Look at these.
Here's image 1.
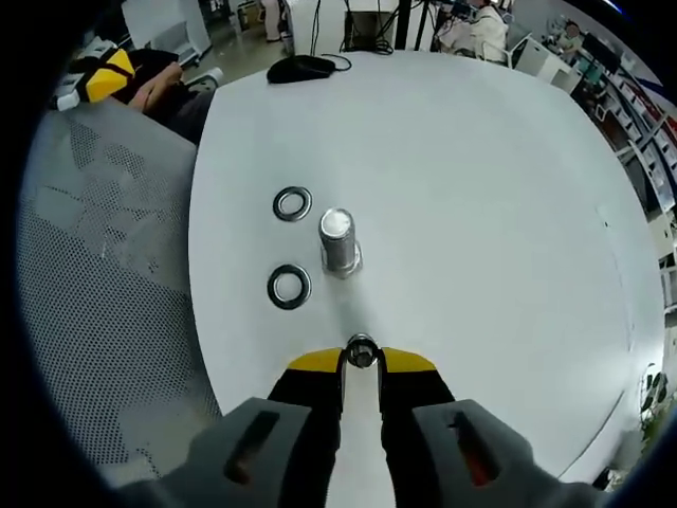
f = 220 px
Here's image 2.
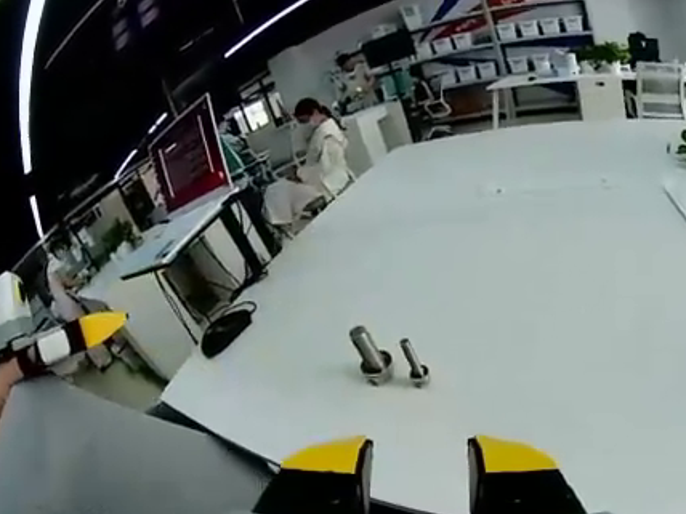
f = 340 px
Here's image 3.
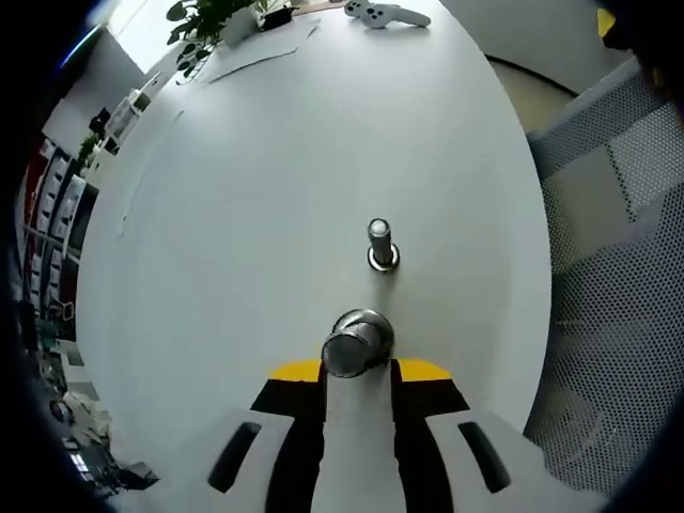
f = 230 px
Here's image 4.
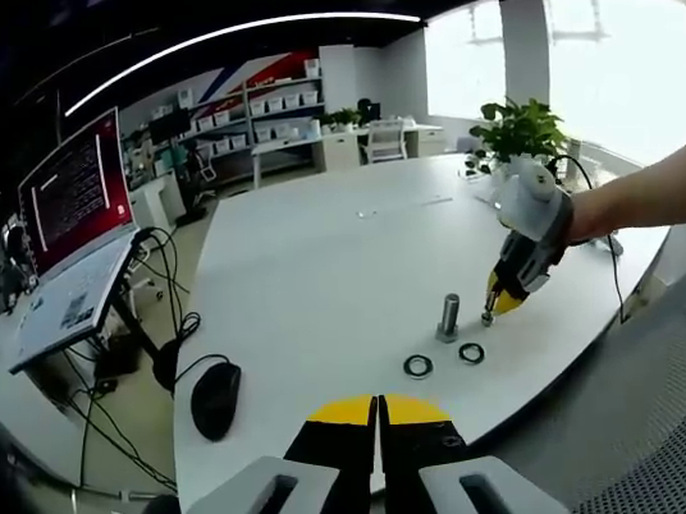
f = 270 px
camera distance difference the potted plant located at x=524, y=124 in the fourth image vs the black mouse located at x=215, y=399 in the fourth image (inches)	20.0
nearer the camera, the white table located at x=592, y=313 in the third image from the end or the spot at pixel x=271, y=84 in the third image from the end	white table located at x=592, y=313 in the third image from the end
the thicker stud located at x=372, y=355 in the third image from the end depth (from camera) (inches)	13.9
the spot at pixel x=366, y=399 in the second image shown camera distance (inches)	13.2
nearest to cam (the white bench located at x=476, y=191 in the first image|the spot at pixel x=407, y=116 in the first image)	white bench located at x=476, y=191 in the first image
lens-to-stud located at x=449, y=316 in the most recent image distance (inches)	12.4
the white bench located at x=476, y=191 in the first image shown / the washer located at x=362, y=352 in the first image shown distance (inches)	7.4
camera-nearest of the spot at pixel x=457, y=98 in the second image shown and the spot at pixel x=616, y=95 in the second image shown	spot at pixel x=616, y=95 in the second image shown
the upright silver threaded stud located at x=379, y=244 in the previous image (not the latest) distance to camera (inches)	4.0
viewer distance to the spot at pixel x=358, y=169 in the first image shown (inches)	8.1
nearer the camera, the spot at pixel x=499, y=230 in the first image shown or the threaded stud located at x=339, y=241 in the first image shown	threaded stud located at x=339, y=241 in the first image shown
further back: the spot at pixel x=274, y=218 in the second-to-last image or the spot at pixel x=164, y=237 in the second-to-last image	spot at pixel x=164, y=237 in the second-to-last image
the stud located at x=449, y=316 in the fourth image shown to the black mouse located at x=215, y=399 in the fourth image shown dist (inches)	12.2
